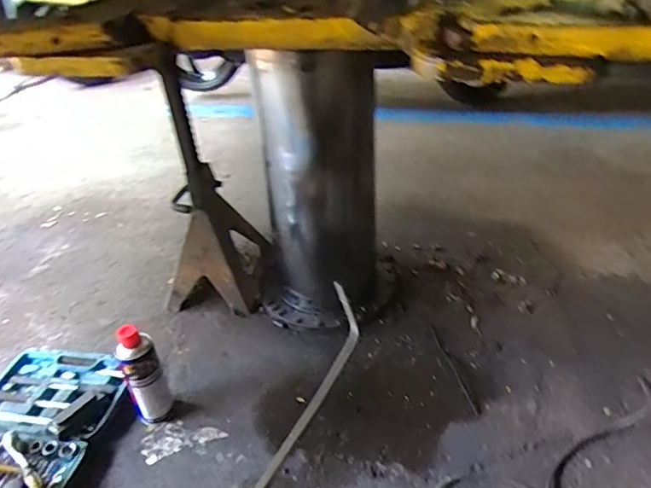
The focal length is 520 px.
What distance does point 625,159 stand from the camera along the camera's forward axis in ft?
5.556

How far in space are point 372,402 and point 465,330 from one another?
282 mm

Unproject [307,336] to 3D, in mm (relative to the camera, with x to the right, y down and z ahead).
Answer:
(-39, 202, 1131)

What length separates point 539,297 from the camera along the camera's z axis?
1.194 m

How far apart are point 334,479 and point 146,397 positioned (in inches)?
15.72

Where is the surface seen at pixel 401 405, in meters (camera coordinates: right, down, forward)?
(0.142, 0.302, 0.970)

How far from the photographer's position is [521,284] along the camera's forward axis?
123.3cm

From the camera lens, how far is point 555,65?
0.646 metres

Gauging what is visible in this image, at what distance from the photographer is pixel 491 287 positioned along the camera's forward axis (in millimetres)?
1229

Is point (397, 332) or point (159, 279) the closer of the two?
point (397, 332)

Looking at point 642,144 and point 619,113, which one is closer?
point 642,144

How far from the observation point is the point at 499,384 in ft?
3.279

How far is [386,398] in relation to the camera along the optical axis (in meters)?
0.981

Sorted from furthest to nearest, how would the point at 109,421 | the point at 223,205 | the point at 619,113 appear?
1. the point at 619,113
2. the point at 223,205
3. the point at 109,421

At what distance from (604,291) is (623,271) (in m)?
0.100

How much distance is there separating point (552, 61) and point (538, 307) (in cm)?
66.6

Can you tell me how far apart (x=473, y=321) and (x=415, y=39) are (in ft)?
2.092

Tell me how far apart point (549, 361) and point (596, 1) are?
673mm

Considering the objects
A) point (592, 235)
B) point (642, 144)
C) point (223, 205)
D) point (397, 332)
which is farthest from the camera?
point (642, 144)

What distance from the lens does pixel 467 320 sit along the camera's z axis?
114.3 centimetres

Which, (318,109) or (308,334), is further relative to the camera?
(308,334)

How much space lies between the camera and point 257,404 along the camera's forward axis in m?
1.015

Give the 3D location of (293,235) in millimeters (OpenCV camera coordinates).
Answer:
(-74, -19, 1186)
